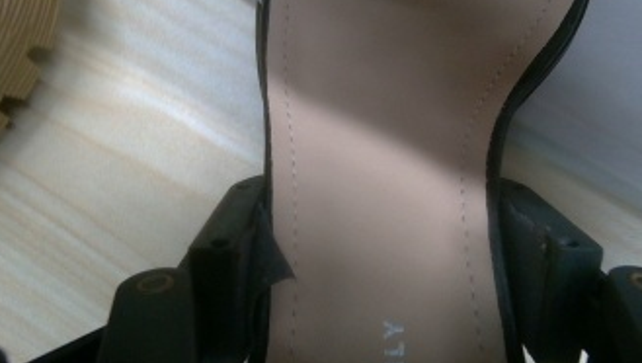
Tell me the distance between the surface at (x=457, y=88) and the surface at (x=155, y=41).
4.0in
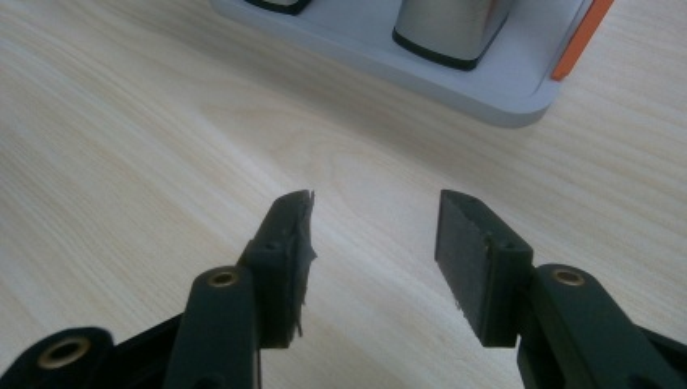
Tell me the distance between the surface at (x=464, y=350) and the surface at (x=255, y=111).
6.5in
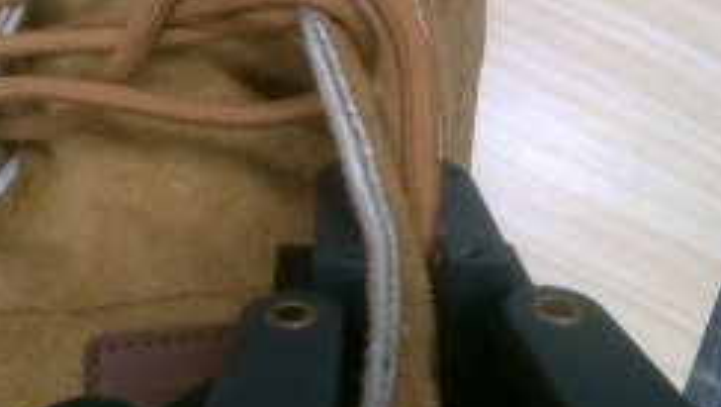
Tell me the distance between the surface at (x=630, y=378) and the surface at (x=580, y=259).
9.0in
